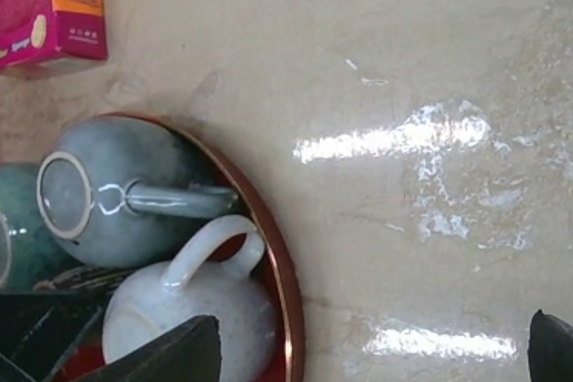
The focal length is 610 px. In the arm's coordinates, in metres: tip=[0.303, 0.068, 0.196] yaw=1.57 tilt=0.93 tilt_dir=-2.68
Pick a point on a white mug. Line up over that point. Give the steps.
White mug: pixel (162, 295)
Going straight down, the gripper lands at: (560, 263)
Offset right in the image ≈ -0.199 m
Offset up in the image ≈ -0.021 m
Image right, in the arm's axes = (cos(yaw), sin(yaw)) = (cos(1.57), sin(1.57)) = (0.001, 1.000)
Image up, in the arm's axes = (-sin(yaw), cos(yaw)) = (-1.000, 0.001)
Move = offset right × image right + offset up × image up = -0.199 × (0.001, 1.000) + (-0.021) × (-1.000, 0.001) = (0.021, -0.199) m
New position = tip + move = (0.303, 0.068) + (0.021, -0.199) = (0.324, -0.131) m
Length of the move = √(0.021² + (-0.199)²) = 0.200 m
Lined up already (within 0.02 m)? 0.200 ≥ 0.02, so no
